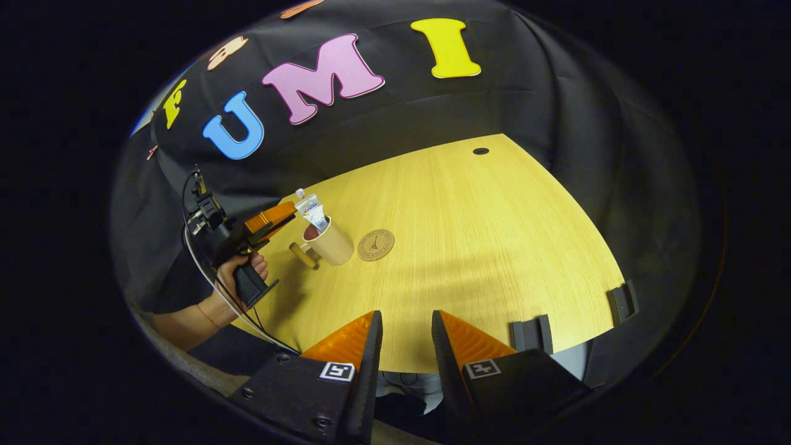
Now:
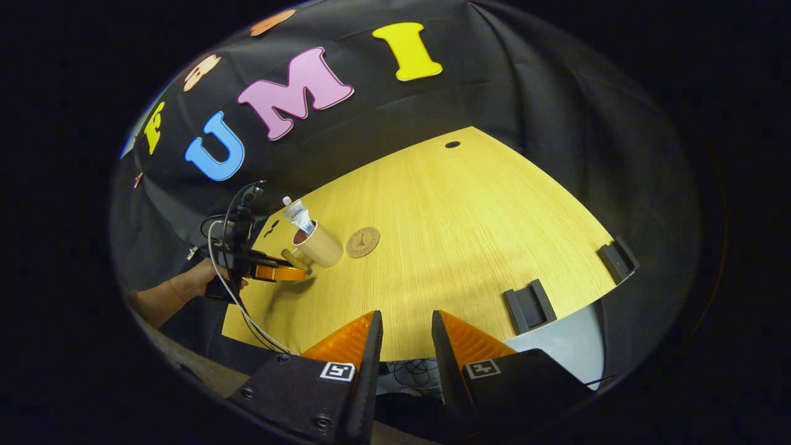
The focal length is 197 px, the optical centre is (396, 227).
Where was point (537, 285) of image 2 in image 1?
[544, 318]
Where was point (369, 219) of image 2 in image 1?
[384, 221]
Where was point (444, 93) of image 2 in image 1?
[478, 95]
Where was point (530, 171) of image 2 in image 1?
[557, 193]
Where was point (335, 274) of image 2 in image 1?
[343, 274]
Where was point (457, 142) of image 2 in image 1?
[486, 149]
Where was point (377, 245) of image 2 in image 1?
[391, 250]
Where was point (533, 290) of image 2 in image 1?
[539, 322]
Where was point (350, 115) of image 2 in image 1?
[378, 107]
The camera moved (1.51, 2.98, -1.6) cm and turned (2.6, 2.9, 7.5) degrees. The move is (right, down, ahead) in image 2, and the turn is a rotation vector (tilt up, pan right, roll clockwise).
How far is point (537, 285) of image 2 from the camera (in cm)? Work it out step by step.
Match in image 1: (544, 318)
Lens distortion: too large to triangulate
Depth by eye ≈ 17.7 cm
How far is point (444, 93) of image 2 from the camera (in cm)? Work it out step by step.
Match in image 1: (478, 95)
Lens distortion: too large to triangulate
Depth by eye ≈ 52.2 cm
